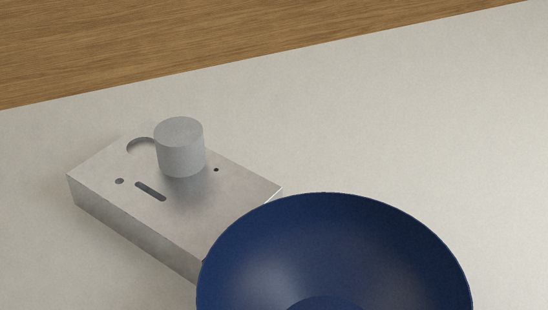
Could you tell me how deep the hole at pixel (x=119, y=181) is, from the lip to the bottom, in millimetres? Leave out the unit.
4

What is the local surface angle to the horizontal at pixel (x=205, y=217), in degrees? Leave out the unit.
0

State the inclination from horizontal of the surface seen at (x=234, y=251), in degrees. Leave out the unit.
71

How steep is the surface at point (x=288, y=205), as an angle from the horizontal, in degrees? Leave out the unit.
86

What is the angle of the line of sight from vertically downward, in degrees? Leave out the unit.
49

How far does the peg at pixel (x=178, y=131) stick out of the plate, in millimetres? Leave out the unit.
31

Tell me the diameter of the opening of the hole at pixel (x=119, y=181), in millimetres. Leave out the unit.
7

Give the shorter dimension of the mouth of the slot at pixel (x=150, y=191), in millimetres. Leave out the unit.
6

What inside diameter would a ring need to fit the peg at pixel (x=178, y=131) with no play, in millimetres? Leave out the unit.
38

